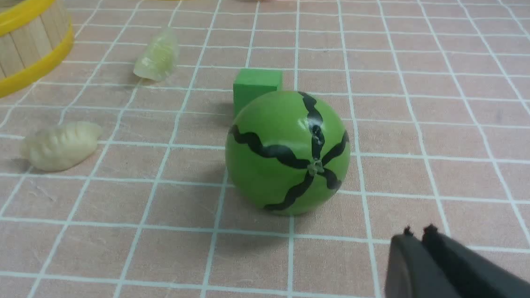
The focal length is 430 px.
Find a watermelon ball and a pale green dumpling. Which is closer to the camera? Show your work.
Watermelon ball: at (287, 142), depth ≈ 23.5 cm
Pale green dumpling: at (157, 60), depth ≈ 42.3 cm
Comparison: 23.5 < 42.3
Closer: watermelon ball
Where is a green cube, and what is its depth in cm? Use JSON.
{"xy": [257, 81], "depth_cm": 33.1}
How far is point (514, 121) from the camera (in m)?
0.347
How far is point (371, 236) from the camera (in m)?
0.270
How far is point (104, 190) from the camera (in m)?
0.310
